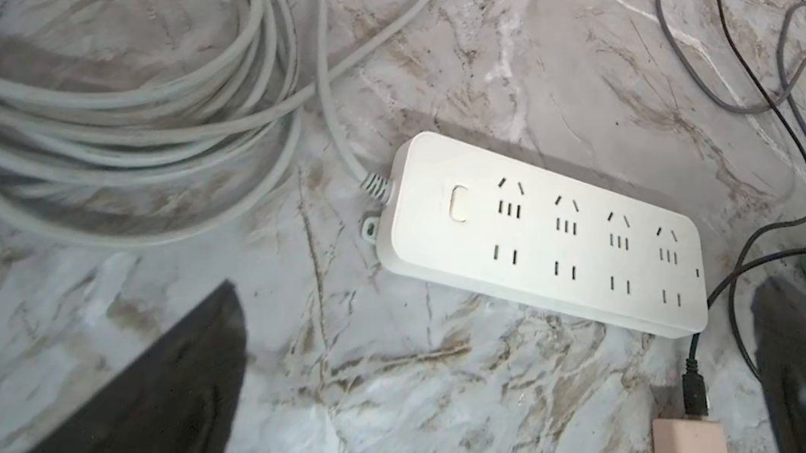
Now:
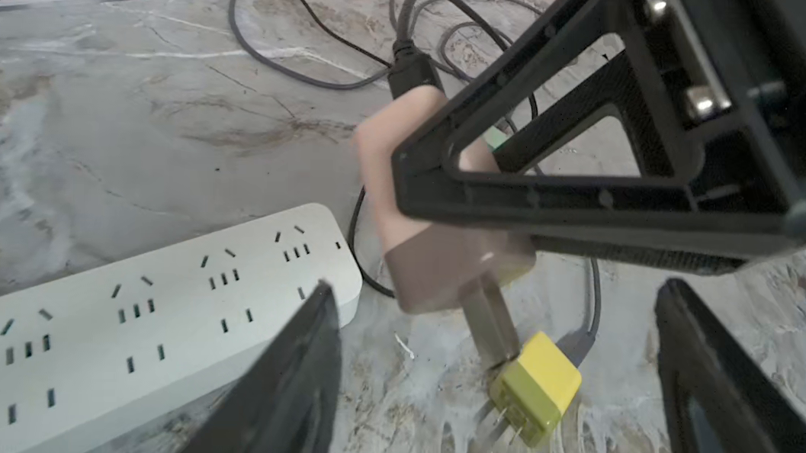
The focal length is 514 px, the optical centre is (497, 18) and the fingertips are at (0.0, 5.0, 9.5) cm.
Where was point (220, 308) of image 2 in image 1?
[612, 266]
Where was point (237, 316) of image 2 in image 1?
[620, 281]
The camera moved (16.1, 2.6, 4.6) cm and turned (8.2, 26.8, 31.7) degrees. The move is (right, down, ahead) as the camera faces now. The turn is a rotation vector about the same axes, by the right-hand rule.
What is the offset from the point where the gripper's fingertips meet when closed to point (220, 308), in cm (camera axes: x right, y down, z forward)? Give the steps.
In image 1: (612, 266)
Lens distortion: small
Without the rotation = (612, 266) rotated by (-8.2, -26.8, -31.7) degrees = (517, 308)
Disparity in x = 517 − 220 = 297 px
Pixels from centre = 517 − 497 = 20 px
Depth = (focal length × move right − pixels from centre × move ahead) / disparity = (514 × 16.1 − 20 × 4.6) / 297 = (8275.4 − 92) / 297 = 8183.4 / 297 = 27.6 cm
Right of the camera ≈ -14.8 cm
Down from the camera ≈ 14.6 cm
Offset = (right, down, depth) − fingertips = (-14.8, 14.6, 27.6) − (0.0, 5.0, 9.5) = (-14.8, 9.6, 18.1) cm
Between the fingers? no
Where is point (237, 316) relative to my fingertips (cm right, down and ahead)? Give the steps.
In image 1: (620, 281)
Lens distortion: small
Without the rotation = (620, 281) rotated by (-8.2, -26.8, -31.7) degrees = (531, 314)
Disparity in x = 531 − 237 = 294 px
Pixels from centre = 531 − 497 = 34 px
Depth = (focal length × move right − pixels from centre × move ahead) / disparity = (514 × 16.1 − 34 × 4.6) / 294 = (8275.4 − 156.4) / 294 = 8119 / 294 = 27.6 cm
Right of the camera ≈ -13.9 cm
Down from the camera ≈ 14.9 cm
Offset = (right, down, depth) − fingertips = (-13.9, 14.9, 27.6) − (0.0, 5.0, 9.5) = (-13.9, 9.9, 18.1) cm
Between the fingers? no
